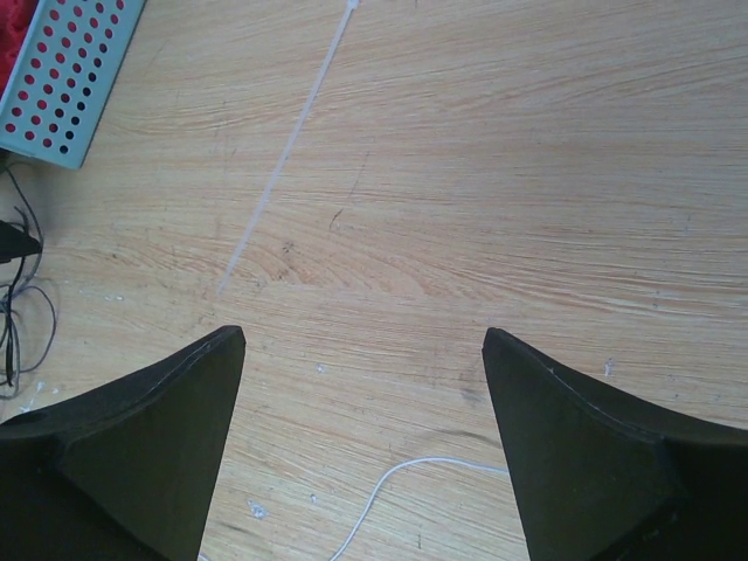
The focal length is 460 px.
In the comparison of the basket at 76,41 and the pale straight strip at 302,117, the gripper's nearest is the pale straight strip.
